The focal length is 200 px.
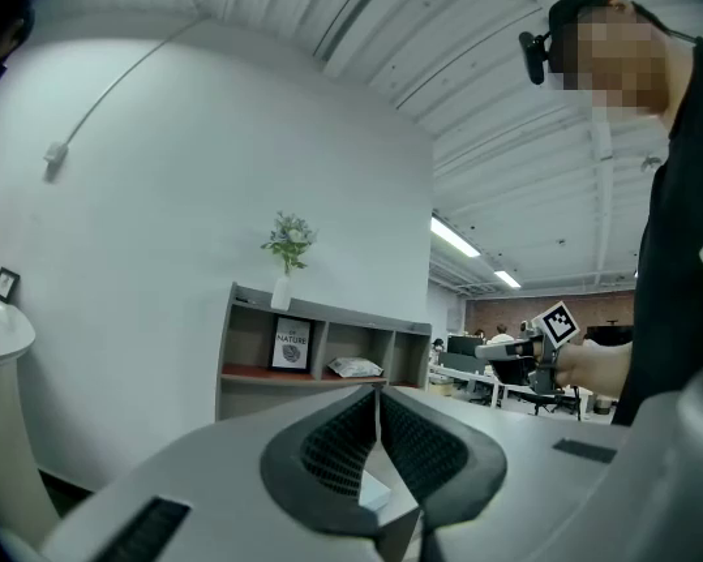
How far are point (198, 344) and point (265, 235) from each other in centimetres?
45.2

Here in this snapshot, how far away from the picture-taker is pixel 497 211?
2196 millimetres

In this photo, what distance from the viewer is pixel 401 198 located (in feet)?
3.766

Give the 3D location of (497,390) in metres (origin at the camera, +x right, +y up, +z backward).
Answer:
(1.970, -1.510, -2.030)

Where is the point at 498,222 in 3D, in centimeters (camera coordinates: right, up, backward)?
(214.6, 90.7, -238.8)

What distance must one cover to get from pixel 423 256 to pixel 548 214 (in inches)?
93.82

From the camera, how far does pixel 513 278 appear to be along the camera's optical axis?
339.9 centimetres

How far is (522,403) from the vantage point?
7.147ft

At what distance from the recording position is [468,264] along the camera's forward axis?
3826mm

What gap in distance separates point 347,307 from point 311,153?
29.71 inches

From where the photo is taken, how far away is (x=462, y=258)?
3.684 m

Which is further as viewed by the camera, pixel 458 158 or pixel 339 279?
pixel 458 158

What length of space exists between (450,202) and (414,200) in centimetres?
152.9

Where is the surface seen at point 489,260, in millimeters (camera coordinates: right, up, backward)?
(2800, 461, -3436)

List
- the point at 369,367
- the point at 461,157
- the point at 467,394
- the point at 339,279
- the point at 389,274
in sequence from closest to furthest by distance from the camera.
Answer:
the point at 369,367 < the point at 339,279 < the point at 389,274 < the point at 461,157 < the point at 467,394

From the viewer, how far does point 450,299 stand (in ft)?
14.841

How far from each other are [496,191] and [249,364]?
276.2cm

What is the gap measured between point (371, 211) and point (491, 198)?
6.637ft

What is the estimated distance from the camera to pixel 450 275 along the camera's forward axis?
4.285 meters

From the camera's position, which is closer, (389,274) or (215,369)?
(215,369)

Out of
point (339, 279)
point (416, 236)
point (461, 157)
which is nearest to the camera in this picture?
point (339, 279)

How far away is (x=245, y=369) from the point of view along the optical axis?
58.6 centimetres

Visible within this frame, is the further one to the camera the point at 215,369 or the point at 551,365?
the point at 215,369
